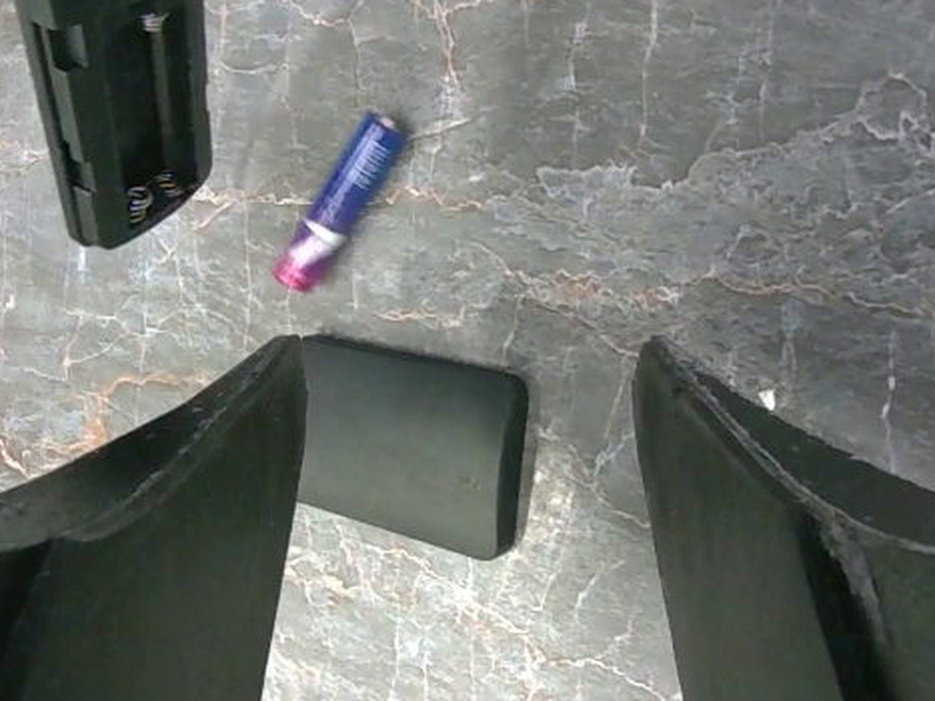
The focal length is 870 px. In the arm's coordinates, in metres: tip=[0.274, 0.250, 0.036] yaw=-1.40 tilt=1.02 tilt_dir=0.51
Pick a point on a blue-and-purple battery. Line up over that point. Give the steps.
Blue-and-purple battery: pixel (379, 141)
Going straight down, the gripper lands at: (536, 344)
Error right in the image ≈ -0.032 m
Error up in the image ≈ 0.043 m
Image right, in the arm's axes = (cos(yaw), sin(yaw)) = (cos(-1.40), sin(-1.40)) = (0.170, -0.985)
Image up, in the arm's axes = (-sin(yaw), cos(yaw)) = (0.985, 0.170)
Move = error right × image right + error up × image up = -0.032 × (0.170, -0.985) + 0.043 × (0.985, 0.170) = (0.037, 0.039) m
Target = tip + move = (0.274, 0.250) + (0.037, 0.039) = (0.311, 0.289) m
Length of the move = √(0.037² + 0.039²) = 0.054 m
Lined up to begin with (within 0.02 m)? 0.054 ≥ 0.02, so no
